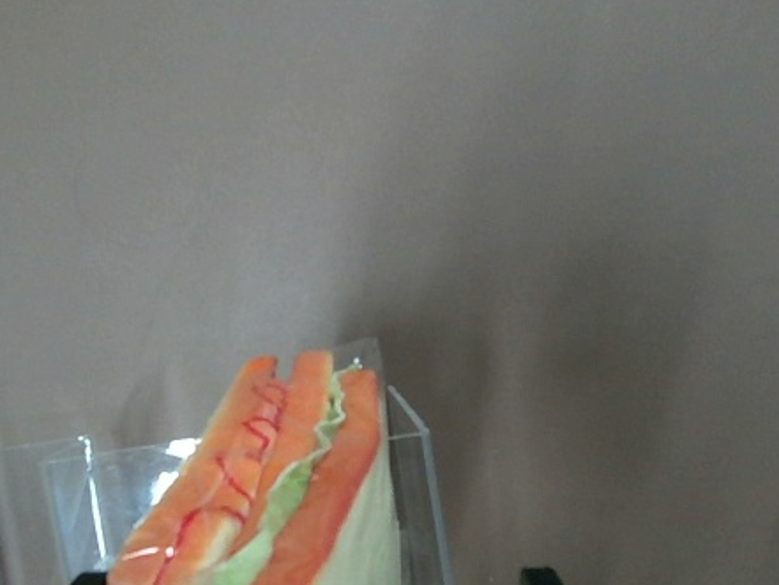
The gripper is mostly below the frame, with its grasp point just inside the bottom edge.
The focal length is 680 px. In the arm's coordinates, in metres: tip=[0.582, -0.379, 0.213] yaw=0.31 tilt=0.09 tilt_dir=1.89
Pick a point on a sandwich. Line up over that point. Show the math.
Sandwich: pixel (265, 573)
Going straight down, the gripper lands at: (327, 575)
Error right in the image ≈ -0.011 m
Error up in the image ≈ 0.009 m
Image right, in the arm's axes = (cos(yaw), sin(yaw)) = (cos(0.31), sin(0.31)) = (0.952, 0.305)
Image up, in the arm's axes = (-sin(yaw), cos(yaw)) = (-0.305, 0.952)
Move = error right · image right + error up · image up = -0.011 · (0.952, 0.305) + 0.009 · (-0.305, 0.952) = (-0.013, 0.005) m
New position = tip + move = (0.582, -0.379) + (-0.013, 0.005) = (0.569, -0.374) m
Distance to move = √((-0.013)² + 0.005²) = 0.014 m
Already lined up (within 0.02 m)? 0.014 < 0.02, so yes
